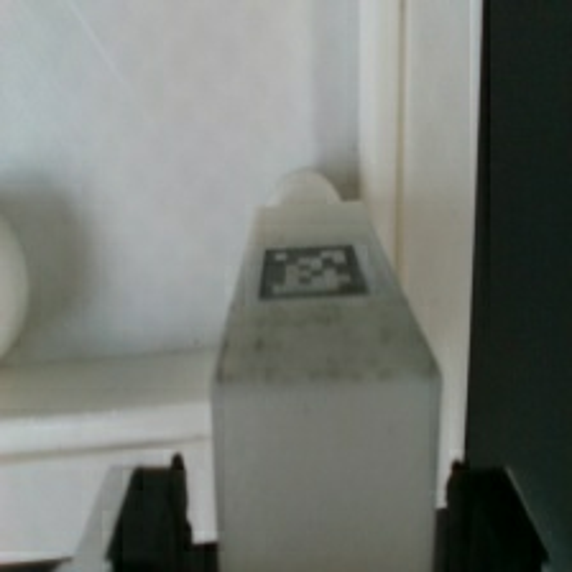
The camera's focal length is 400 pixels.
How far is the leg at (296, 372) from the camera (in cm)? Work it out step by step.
Actual span ≈ 3.0 cm
Endpoints: (215, 372), (437, 372)
Span in the image = 437 - 215 = 222 px
Distance from the camera = focal length × actual span / span in the image = 400 × 3.0 / 222 = 5.4 cm
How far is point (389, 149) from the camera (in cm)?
11.4
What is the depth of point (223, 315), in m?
0.14
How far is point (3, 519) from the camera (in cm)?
12.6
